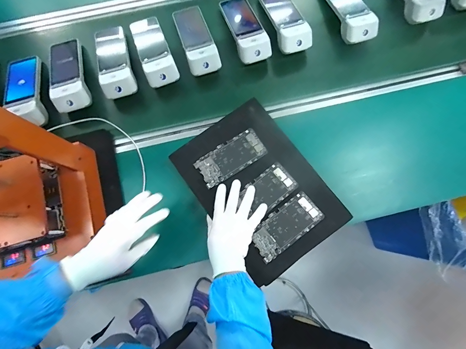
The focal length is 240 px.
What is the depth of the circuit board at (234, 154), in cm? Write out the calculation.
Endpoints: (202, 175), (259, 139)
Actual span: about 15.0 cm
Span in the image = sqrt((259 - 202)^2 + (175 - 139)^2) = 67 px
Depth = focal length * actual span / span in the image = 240 * 15.0 / 67 = 53.7 cm
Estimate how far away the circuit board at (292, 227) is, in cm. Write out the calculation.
Endpoints: (257, 249), (313, 203)
Actual span: about 15.1 cm
Span in the image = sqrt((313 - 257)^2 + (249 - 203)^2) = 72 px
Depth = focal length * actual span / span in the image = 240 * 15.1 / 72 = 50.3 cm
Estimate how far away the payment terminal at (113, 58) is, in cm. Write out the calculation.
Endpoints: (103, 29), (121, 97)
Actual span: about 18.7 cm
Span in the image = sqrt((121 - 103)^2 + (97 - 29)^2) = 70 px
Depth = focal length * actual span / span in the image = 240 * 18.7 / 70 = 64.1 cm
